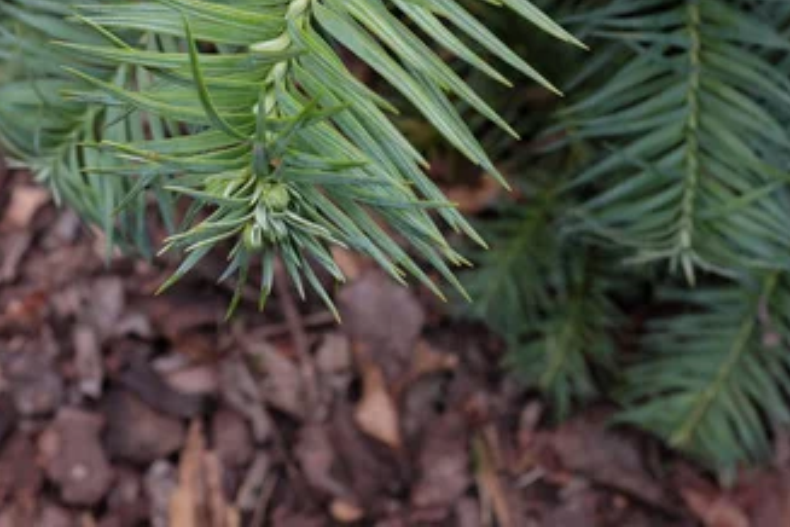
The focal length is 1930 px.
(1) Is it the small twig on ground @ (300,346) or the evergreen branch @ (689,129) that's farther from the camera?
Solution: small twig on ground
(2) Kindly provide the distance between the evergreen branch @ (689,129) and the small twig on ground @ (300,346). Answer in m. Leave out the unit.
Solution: 0.161
